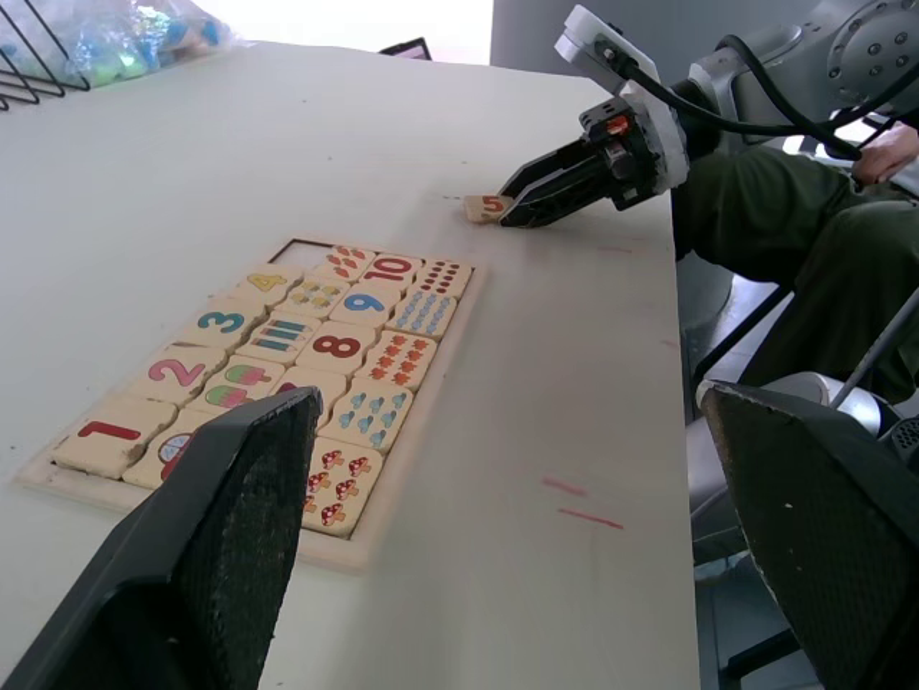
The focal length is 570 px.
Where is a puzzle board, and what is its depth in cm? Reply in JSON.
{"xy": [362, 324], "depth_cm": 27.2}
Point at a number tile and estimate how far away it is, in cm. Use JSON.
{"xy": [224, 324], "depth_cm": 26.5}
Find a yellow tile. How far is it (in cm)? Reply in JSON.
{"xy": [167, 446], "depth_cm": 20.2}
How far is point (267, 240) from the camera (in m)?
0.34
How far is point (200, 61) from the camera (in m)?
0.69
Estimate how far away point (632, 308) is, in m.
0.31
